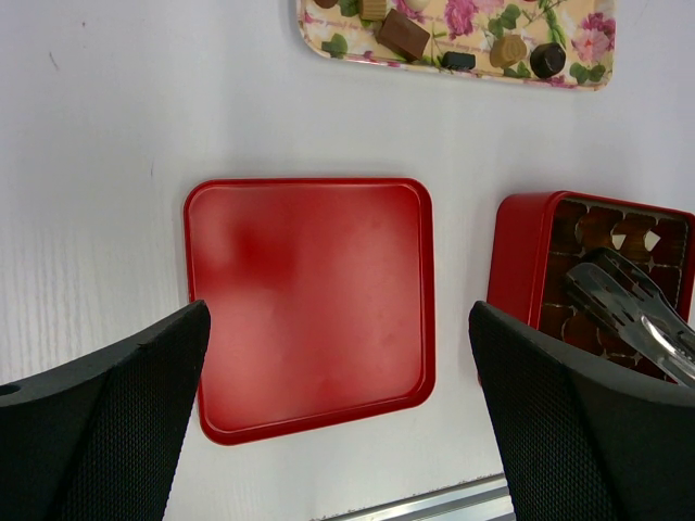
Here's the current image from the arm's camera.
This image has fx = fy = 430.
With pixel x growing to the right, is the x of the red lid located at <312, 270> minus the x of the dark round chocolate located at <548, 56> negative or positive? negative
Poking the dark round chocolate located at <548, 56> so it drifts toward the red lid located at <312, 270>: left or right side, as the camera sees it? right
